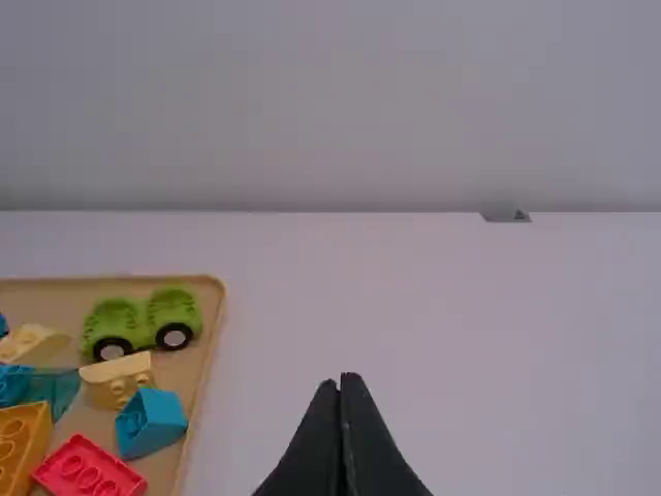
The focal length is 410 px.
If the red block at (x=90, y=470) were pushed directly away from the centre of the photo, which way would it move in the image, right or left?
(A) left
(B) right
(A)

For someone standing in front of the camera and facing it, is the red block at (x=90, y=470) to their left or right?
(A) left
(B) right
(B)

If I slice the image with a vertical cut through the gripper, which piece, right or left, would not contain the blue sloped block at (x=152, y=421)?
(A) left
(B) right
(B)

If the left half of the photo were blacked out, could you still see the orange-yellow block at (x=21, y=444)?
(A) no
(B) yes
(A)

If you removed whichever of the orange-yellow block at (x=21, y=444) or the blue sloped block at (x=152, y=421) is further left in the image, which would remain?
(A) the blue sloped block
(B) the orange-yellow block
(A)

